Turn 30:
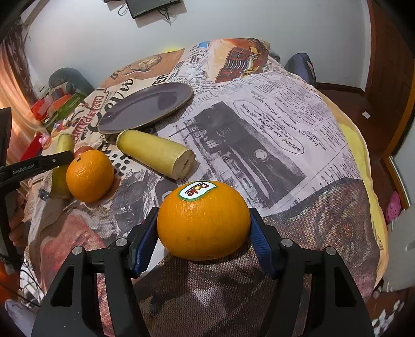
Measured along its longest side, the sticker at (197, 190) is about 20 millimetres.
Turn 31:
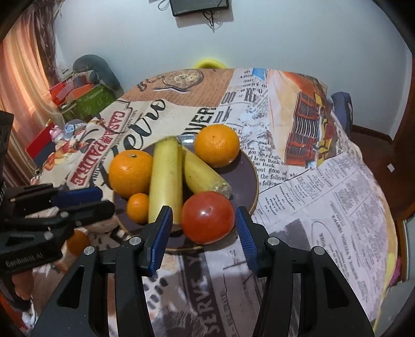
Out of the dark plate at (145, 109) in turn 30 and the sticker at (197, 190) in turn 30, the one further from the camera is the dark plate.
